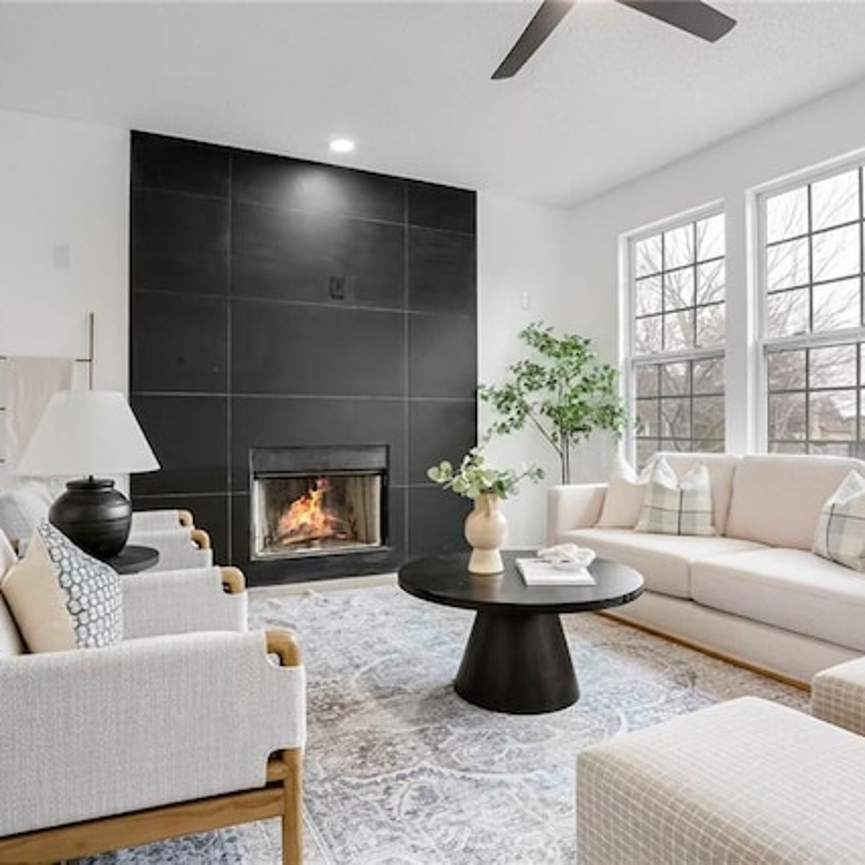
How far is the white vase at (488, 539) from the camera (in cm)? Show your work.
Edge pixels: (485, 494), (485, 576)
Actual span ≈ 32.9 cm
Span in pixels = 576 − 494 = 82 px
Focal length ≈ 680 px
Depth = focal length × actual span ÷ span in pixels = 680 × 32.9 ÷ 82 = 272.8 cm
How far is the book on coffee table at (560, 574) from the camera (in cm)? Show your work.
Edge pixels: (518, 571), (590, 573)
Actual span ≈ 27.6 cm
Span in pixels = √((590 − 518)² + (573 − 571)²) = 72 px
Depth = focal length × actual span ÷ span in pixels = 680 × 27.6 ÷ 72 = 260.7 cm
